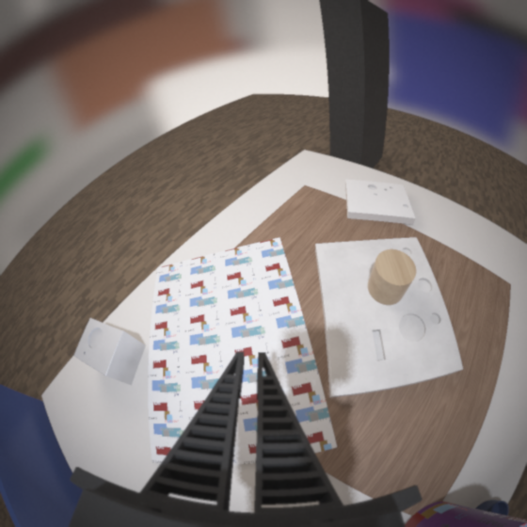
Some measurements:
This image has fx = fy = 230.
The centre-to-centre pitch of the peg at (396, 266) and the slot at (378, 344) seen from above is 7.5 centimetres.
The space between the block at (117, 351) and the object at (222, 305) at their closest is 0.8 centimetres.
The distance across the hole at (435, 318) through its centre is 1.6 centimetres.
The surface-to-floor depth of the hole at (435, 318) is 0.4 centimetres.
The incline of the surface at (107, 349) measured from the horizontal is 0°.
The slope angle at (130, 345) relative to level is 90°.
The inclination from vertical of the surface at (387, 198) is 90°.
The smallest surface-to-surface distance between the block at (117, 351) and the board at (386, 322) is 23.9 centimetres.
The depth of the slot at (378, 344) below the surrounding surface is 0.6 centimetres.
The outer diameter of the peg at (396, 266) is 4.9 centimetres.
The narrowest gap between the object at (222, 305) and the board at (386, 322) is 0.5 centimetres.
